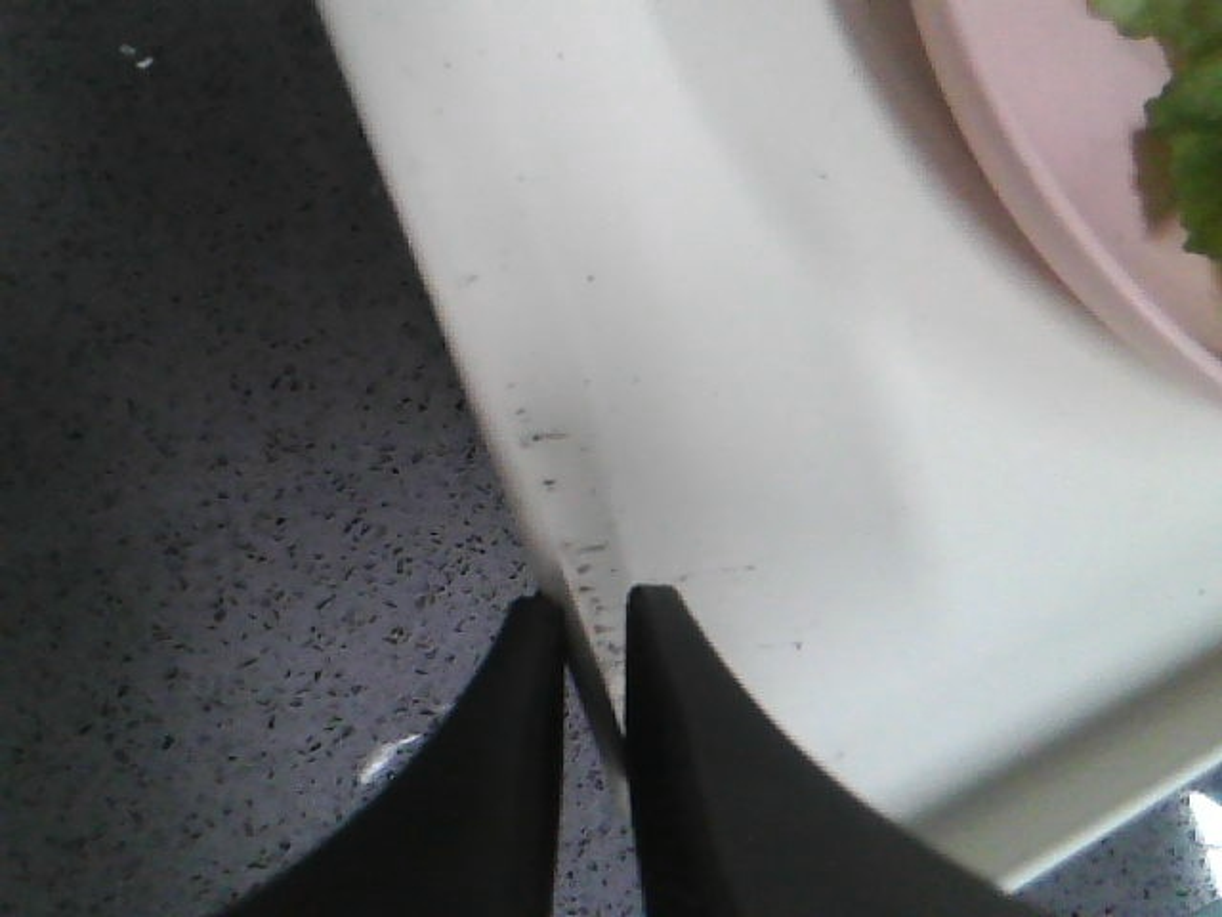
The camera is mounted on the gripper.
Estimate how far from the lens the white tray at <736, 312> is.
16.3 centimeters

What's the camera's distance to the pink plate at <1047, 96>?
17.2 centimeters

